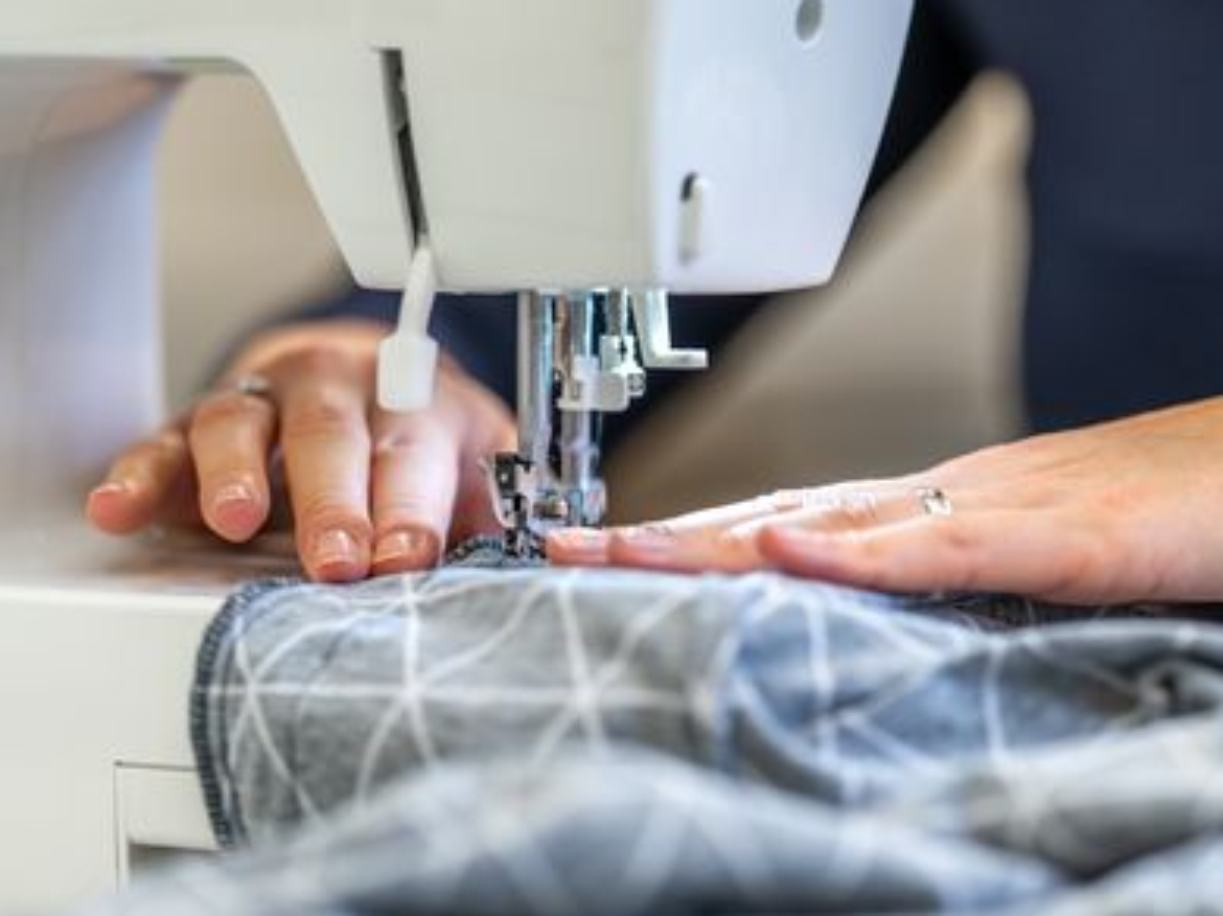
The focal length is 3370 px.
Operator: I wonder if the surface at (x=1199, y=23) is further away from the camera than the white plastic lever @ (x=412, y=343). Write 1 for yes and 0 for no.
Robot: 1
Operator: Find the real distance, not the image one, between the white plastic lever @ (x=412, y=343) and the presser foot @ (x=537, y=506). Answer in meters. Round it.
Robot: 0.05 m
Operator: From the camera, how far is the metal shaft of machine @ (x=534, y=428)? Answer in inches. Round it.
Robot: 29 in
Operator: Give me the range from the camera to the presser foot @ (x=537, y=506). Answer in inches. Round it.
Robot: 29 in
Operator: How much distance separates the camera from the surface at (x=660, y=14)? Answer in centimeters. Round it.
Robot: 68 cm
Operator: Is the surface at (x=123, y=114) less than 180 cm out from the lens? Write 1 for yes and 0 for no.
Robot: 1
